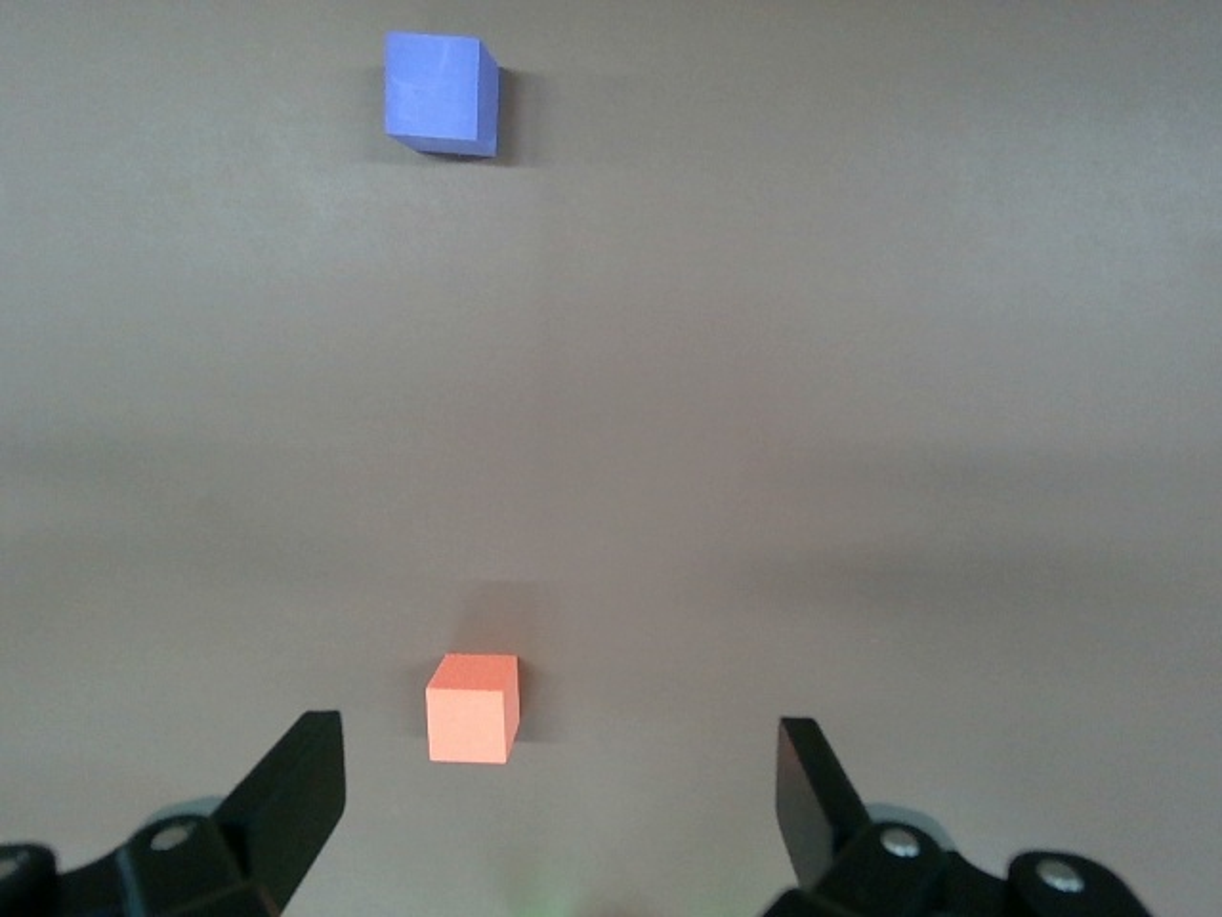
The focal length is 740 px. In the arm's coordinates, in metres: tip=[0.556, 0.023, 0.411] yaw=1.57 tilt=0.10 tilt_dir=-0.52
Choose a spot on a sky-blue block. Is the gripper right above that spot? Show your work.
Sky-blue block: pixel (443, 77)
Going straight down, the gripper lands at: (623, 429)
Error right in the picture ≈ -0.107 m
Error up in the picture ≈ 0.235 m
Picture right, in the arm's axes = (cos(yaw), sin(yaw)) = (cos(1.57), sin(1.57)) = (0.001, 1.000)
Picture up, in the arm's axes = (-sin(yaw), cos(yaw)) = (-1.000, 0.001)
Move = error right × picture right + error up × picture up = -0.107 × (0.001, 1.000) + 0.235 × (-1.000, 0.001) = (-0.235, -0.107) m
New position = tip + move = (0.556, 0.023) + (-0.235, -0.107) = (0.321, -0.084) m
Distance to move = √((-0.235)² + (-0.107)²) = 0.258 m
Lined up (within 0.02 m)? 0.258 ≥ 0.02, so no
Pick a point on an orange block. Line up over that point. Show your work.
Orange block: pixel (472, 688)
Going straight down, the gripper lands at: (623, 429)
Error right in the picture ≈ -0.117 m
Error up in the picture ≈ -0.192 m
Picture right, in the arm's axes = (cos(yaw), sin(yaw)) = (cos(1.57), sin(1.57)) = (0.001, 1.000)
Picture up, in the arm's axes = (-sin(yaw), cos(yaw)) = (-1.000, 0.001)
Move = error right × picture right + error up × picture up = -0.117 × (0.001, 1.000) + (-0.192) × (-1.000, 0.001) = (0.192, -0.117) m
New position = tip + move = (0.556, 0.023) + (0.192, -0.117) = (0.748, -0.094) m
Distance to move = √(0.192² + (-0.117)²) = 0.225 m
Already lined up (within 0.02 m)? 0.225 ≥ 0.02, so no
